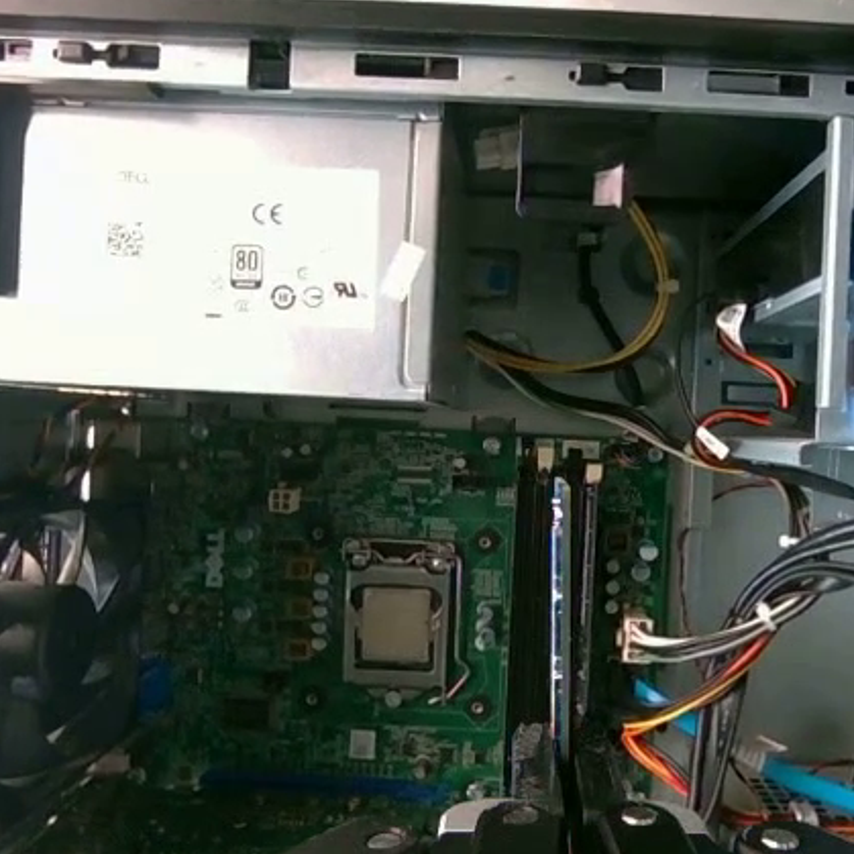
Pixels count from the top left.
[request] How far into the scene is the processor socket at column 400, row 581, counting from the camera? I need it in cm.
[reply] 35.9
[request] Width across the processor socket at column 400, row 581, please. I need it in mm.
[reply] 47
